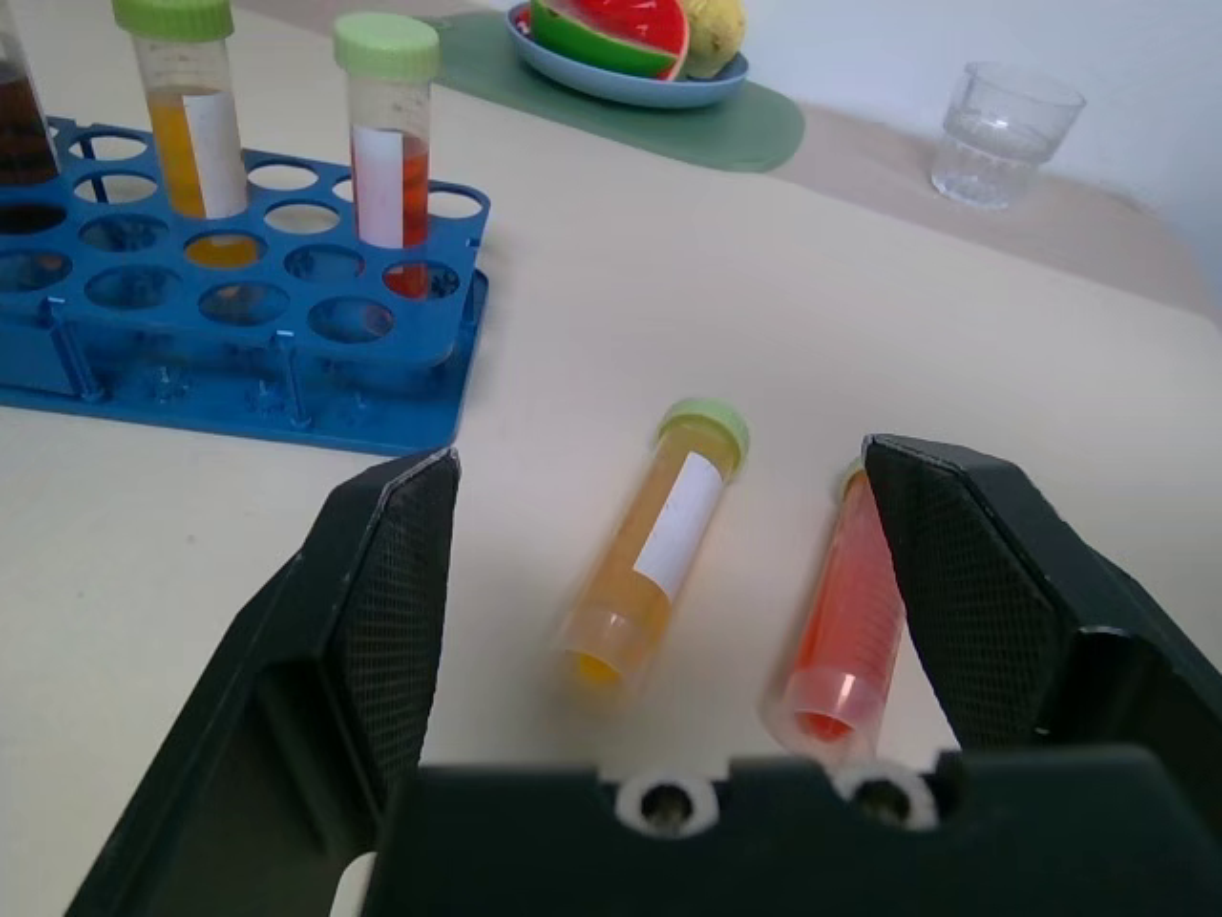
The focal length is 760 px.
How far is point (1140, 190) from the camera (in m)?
0.609
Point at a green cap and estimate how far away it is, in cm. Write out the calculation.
Position in the image: (379, 46)
Edge pixels: (335, 47), (438, 47)
Apparent size = 438 − 335 = 103 px
Actual size ≈ 3.3 cm
Distance from the camera = focal length × actual size / apparent size = 760 × 3.3 / 103 = 24.3 cm
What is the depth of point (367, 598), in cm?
6.8
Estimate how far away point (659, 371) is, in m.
0.330
